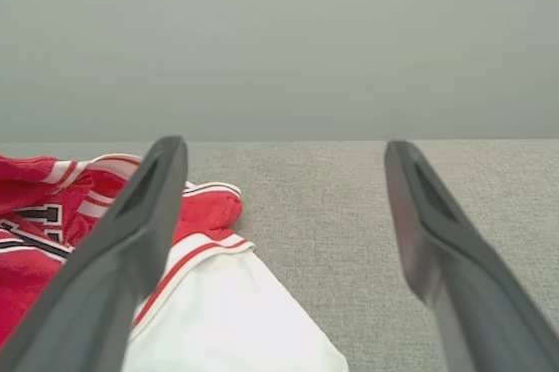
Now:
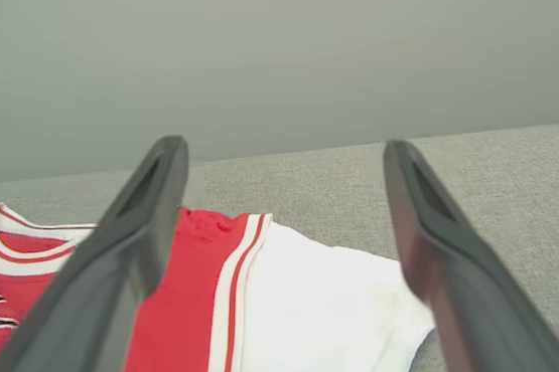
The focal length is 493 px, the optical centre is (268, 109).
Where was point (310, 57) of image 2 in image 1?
[350, 52]
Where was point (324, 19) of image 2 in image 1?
[369, 16]
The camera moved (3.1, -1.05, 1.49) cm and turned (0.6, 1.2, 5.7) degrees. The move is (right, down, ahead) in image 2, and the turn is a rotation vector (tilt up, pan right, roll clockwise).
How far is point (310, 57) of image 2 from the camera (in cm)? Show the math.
Same point in image 1: (350, 52)
Lens distortion: small
Without the rotation = (350, 52) rotated by (-0.6, -1.2, -5.7) degrees = (334, 50)
Parallax in x = 334 - 310 = 24 px
Pixels from centre = 334 - 268 = 66 px
Depth = (focal length * move right - pixels from centre * move ahead) / parallax = (493 * 3.1 - 66 * 1.49) / 24 = (1528.3 - 98.34) / 24 = 1429.96 / 24 = 59.6 cm
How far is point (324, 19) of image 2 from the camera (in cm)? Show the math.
Same point in image 1: (369, 16)
Lens distortion: small
Without the rotation = (369, 16) rotated by (-0.6, -1.2, -5.7) degrees = (349, 13)
Parallax in x = 349 - 324 = 25 px
Pixels from centre = 349 - 268 = 81 px
Depth = (focal length * move right - pixels from centre * move ahead) / parallax = (493 * 3.1 - 81 * 1.49) / 25 = (1528.3 - 120.69) / 25 = 1407.61 / 25 = 56.3 cm
